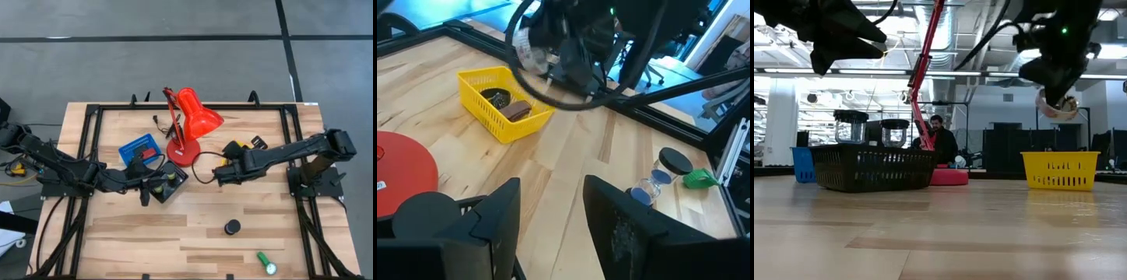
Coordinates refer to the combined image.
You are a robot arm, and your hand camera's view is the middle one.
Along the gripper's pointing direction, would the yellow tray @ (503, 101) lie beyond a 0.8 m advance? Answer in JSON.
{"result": false}
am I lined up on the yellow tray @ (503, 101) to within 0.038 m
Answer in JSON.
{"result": false}
